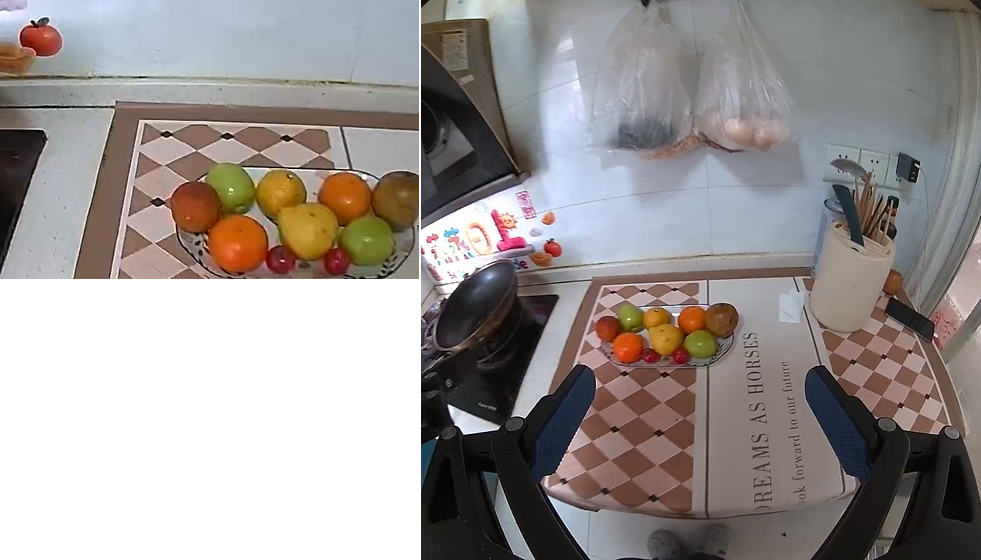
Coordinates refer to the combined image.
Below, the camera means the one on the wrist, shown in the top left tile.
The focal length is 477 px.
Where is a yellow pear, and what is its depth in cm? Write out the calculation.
Position in the image: (306, 228)
Edges: (287, 208), (329, 250)
Span in the image = sqrt((329 - 287)**2 + (250 - 208)**2) = 59 px
Physical span ~ 6.2 cm
Depth = focal length * physical span / span in the image = 477 * 6.2 / 59 = 50.1 cm
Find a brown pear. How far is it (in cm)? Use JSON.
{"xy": [397, 197], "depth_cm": 47.4}
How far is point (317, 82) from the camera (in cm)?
67.0
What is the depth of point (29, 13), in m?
0.610
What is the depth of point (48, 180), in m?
0.608
